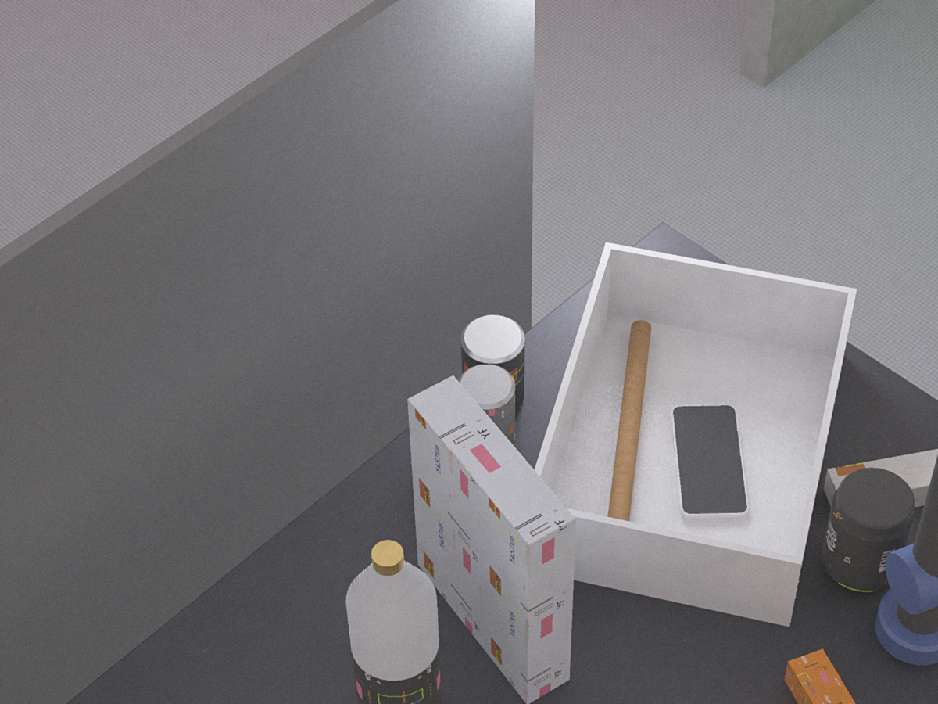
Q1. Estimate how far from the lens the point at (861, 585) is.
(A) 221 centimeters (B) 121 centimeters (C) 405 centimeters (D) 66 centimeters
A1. (A)

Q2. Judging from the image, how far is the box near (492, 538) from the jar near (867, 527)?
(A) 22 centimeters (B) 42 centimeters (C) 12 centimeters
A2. (B)

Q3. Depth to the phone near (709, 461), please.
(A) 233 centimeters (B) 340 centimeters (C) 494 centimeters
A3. (A)

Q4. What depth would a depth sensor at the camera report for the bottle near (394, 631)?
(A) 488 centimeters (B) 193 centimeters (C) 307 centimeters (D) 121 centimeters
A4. (B)

